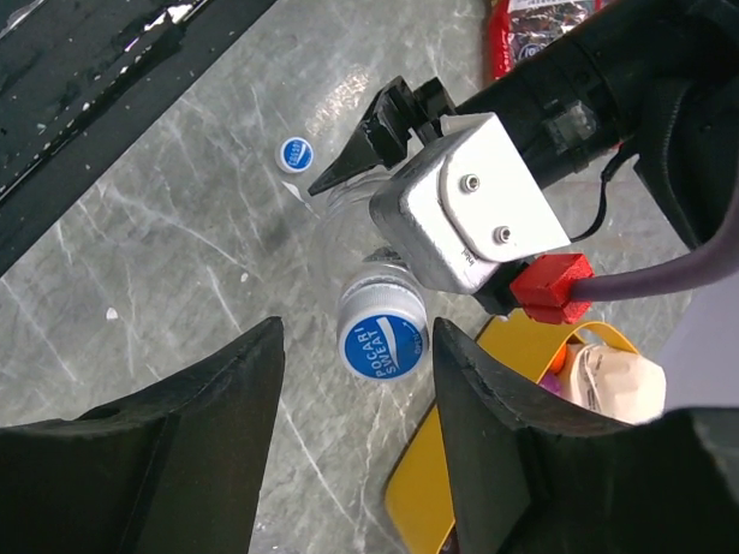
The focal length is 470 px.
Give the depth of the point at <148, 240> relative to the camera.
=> ~373 millimeters.
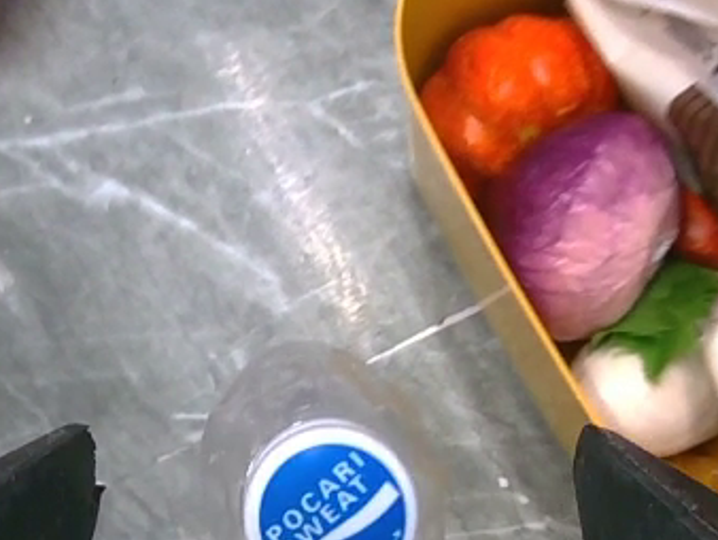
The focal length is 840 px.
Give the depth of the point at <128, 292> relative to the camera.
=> ~351 millimeters.
